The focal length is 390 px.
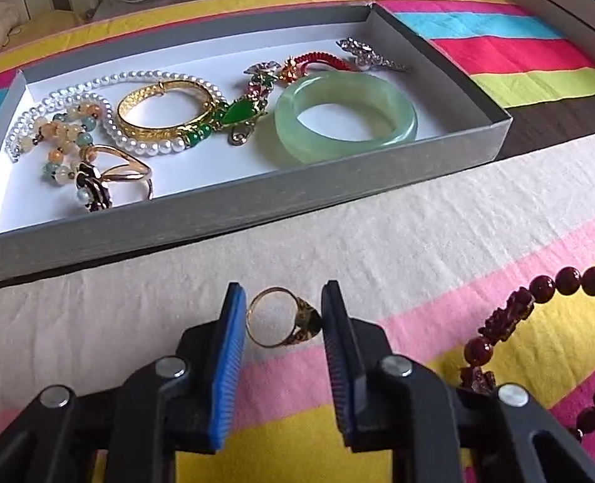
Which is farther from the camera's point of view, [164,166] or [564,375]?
[164,166]

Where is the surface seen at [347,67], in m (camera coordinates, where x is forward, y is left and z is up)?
(0.241, -0.035, 0.117)

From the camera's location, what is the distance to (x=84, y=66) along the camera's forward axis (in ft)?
0.757

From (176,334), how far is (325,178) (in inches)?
3.50

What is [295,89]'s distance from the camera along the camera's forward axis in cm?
20.2

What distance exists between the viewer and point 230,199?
15.2 cm

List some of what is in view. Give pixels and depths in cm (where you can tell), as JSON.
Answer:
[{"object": "shallow grey tray", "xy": [222, 221], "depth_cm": 16.2}, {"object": "silver brooch", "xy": [369, 55], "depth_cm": 23.7}, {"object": "striped bedspread", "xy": [411, 226], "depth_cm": 17.7}, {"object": "pale green jade bangle", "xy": [346, 120]}, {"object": "dark green stone", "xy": [285, 320], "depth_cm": 13.4}, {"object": "gold bangle", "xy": [167, 107]}]

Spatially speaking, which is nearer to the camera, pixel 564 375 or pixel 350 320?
pixel 350 320

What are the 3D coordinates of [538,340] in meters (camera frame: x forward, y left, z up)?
(0.142, -0.106, -0.046)

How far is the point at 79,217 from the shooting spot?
0.134 meters

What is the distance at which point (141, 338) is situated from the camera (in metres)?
0.142

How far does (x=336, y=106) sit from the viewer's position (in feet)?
0.726

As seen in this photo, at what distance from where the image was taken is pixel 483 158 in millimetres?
197

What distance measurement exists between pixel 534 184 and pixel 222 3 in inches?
13.21

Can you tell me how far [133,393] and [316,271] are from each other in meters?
0.101

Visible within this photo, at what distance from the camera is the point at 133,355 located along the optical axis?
0.137 metres

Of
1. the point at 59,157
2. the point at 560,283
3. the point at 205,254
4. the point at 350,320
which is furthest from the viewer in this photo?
the point at 59,157

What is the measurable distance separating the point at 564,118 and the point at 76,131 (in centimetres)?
34.6
